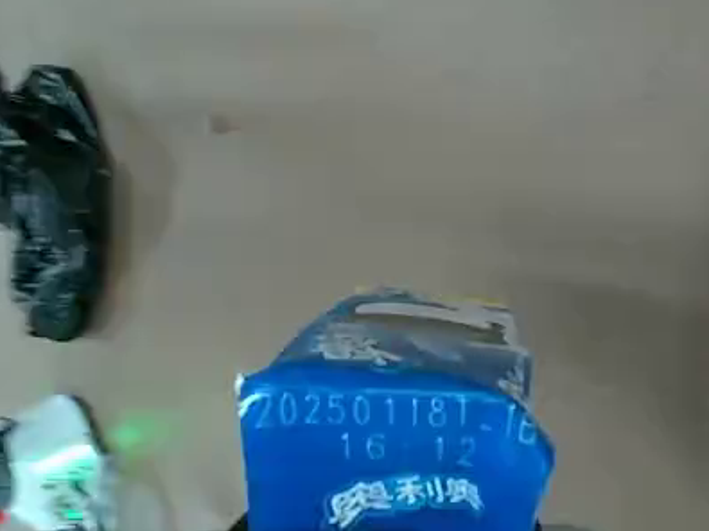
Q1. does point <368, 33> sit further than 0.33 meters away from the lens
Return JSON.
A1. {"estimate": true}

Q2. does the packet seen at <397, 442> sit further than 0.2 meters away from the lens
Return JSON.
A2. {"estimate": false}

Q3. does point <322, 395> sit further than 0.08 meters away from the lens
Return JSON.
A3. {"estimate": true}

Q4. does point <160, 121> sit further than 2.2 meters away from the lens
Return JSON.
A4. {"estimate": false}

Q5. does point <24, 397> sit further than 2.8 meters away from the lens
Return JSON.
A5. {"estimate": false}

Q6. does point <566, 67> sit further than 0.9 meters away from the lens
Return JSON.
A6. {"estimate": false}

